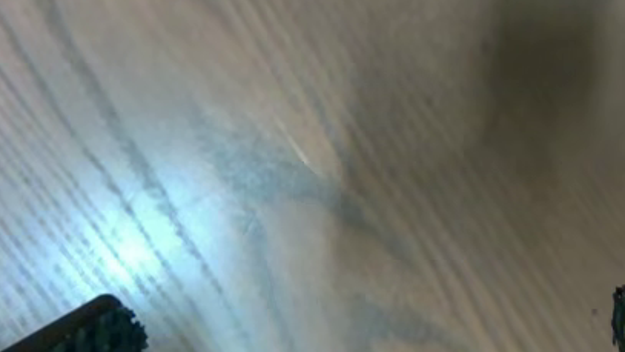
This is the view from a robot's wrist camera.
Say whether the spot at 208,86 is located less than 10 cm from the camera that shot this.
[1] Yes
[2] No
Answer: 2
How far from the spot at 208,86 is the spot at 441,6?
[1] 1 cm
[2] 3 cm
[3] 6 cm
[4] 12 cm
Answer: 4
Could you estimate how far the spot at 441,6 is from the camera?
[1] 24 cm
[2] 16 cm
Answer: 1
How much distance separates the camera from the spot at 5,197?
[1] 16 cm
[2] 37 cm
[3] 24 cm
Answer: 3
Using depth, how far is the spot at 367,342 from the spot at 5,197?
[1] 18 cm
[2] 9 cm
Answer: 1
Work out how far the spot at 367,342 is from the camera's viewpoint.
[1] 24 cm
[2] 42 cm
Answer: 1
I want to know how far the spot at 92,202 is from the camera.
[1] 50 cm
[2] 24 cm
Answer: 2
